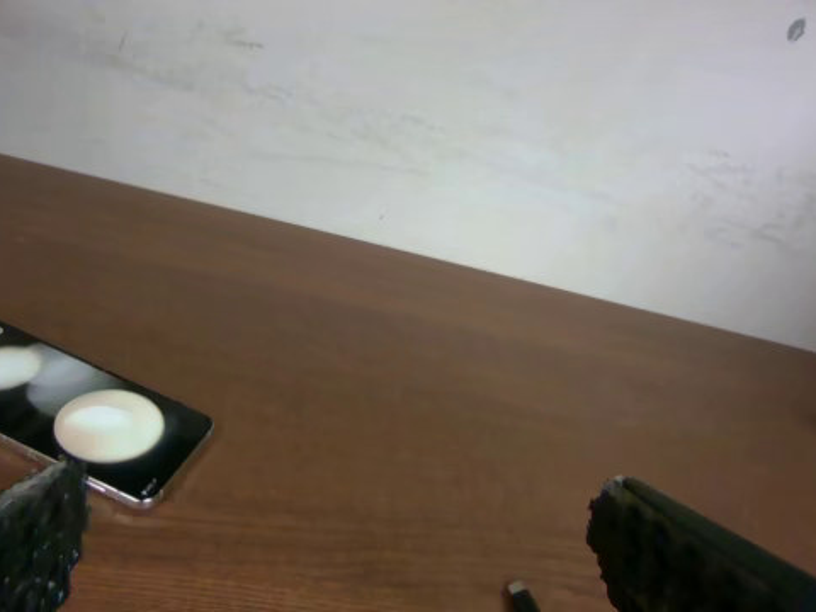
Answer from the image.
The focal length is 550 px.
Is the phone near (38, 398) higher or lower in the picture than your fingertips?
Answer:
higher
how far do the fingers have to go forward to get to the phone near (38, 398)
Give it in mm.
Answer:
178mm
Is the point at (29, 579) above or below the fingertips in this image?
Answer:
below
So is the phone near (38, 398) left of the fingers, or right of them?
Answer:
left
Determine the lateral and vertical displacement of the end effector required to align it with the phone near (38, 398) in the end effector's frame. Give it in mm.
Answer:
172mm left, 106mm down
